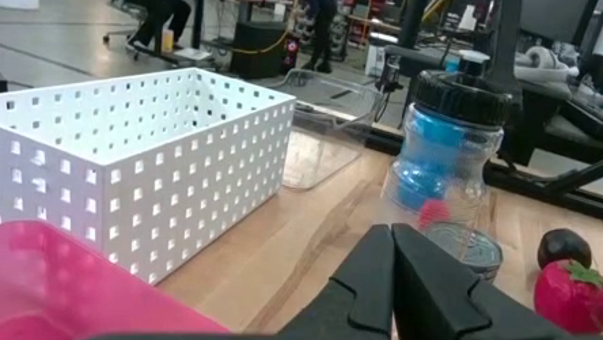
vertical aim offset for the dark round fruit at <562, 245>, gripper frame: Down 7.6 inches
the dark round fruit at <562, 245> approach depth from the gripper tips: 12.7 inches
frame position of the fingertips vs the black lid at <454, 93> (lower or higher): Lower
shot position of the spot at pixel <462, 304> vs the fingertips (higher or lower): Lower
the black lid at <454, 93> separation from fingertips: 7.4 inches
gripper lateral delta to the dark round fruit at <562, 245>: Right 8.7 inches
